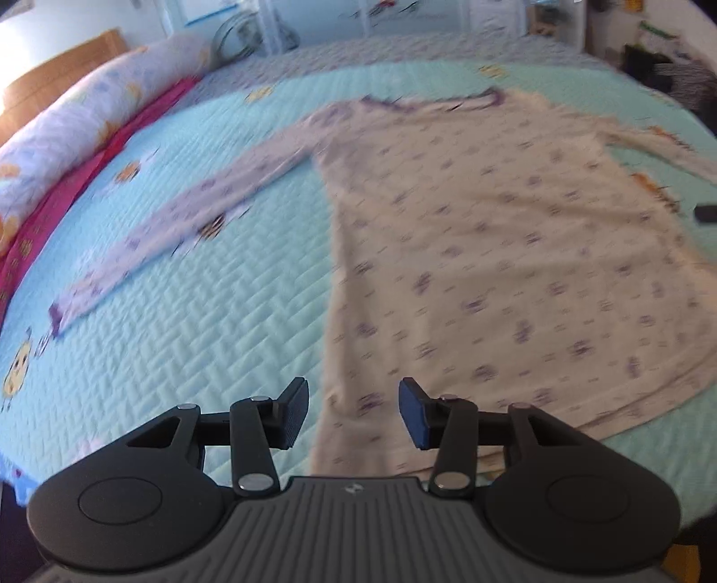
Input: Range to point (407, 434)?
1) 577 millimeters
2) 177 millimeters
3) 319 millimeters
Output: 2) 177 millimeters
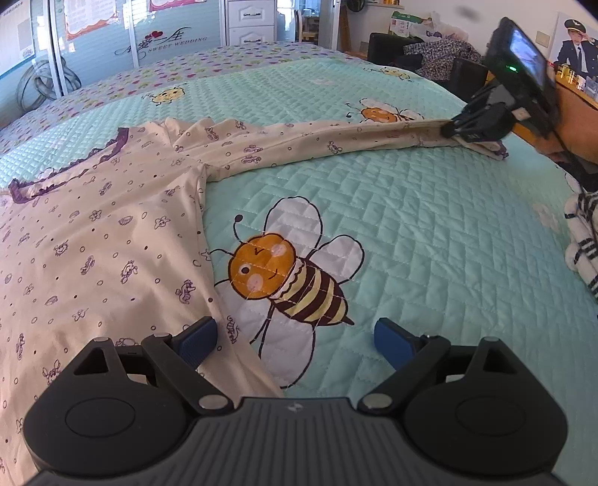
Input: Range to point (407, 177)?
1) 504 millimeters
2) 260 millimeters
Output: 2) 260 millimeters
